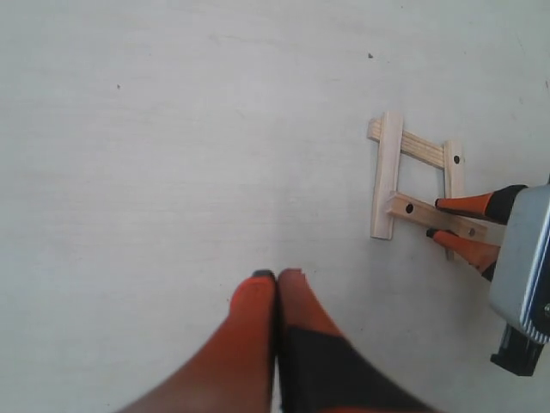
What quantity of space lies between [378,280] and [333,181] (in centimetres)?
9.1

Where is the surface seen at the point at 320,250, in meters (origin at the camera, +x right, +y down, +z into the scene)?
(0.036, 0.050, 0.333)

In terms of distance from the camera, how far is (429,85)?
422 mm

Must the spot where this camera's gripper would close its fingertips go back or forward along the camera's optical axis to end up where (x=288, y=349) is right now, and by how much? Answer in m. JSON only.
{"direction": "back", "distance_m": 0.037}

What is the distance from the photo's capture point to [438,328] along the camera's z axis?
0.37 metres

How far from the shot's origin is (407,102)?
404 mm

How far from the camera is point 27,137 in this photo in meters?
0.25

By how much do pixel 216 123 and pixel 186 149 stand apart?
31mm

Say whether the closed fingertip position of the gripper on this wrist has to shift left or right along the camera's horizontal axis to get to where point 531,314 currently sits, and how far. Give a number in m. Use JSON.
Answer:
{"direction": "right", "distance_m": 0.129}

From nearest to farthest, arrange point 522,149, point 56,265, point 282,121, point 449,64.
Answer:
point 56,265 < point 282,121 < point 449,64 < point 522,149

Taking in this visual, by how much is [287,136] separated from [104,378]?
0.21m

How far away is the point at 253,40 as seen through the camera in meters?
0.34

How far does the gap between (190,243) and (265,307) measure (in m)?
0.20

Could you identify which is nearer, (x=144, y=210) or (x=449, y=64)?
(x=144, y=210)

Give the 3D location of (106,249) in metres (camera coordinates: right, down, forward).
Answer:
(-0.103, 0.038, 0.264)

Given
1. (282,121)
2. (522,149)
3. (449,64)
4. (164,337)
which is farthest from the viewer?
(522,149)

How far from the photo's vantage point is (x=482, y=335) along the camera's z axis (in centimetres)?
39.6

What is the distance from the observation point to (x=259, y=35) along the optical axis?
1.119 ft

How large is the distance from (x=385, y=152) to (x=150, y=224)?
0.684 ft

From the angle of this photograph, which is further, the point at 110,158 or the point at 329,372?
the point at 110,158

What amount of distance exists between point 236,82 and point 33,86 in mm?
136

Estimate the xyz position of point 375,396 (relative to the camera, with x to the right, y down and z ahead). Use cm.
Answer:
(1.5, 3.1, 6.3)

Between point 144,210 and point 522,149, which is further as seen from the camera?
point 522,149

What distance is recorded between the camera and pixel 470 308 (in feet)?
1.30

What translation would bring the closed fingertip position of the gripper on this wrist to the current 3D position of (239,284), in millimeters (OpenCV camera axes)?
(-26, 36, 178)

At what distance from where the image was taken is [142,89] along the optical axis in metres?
0.29

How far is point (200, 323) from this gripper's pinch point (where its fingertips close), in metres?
0.18
